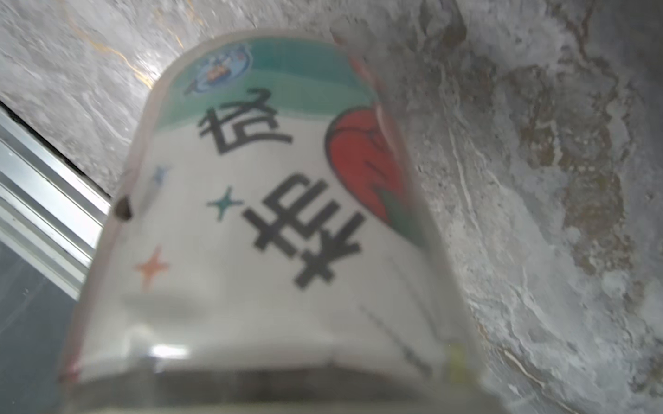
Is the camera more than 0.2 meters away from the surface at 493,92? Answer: No.
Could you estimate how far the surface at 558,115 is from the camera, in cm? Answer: The surface at 558,115 has a depth from the camera of 17.6 centimeters.
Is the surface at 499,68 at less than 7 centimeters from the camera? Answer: No.
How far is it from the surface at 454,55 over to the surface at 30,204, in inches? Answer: The direct distance between the surface at 454,55 and the surface at 30,204 works out to 10.8 inches.
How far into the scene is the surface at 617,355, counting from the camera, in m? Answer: In camera coordinates, the surface at 617,355 has a depth of 0.238 meters.
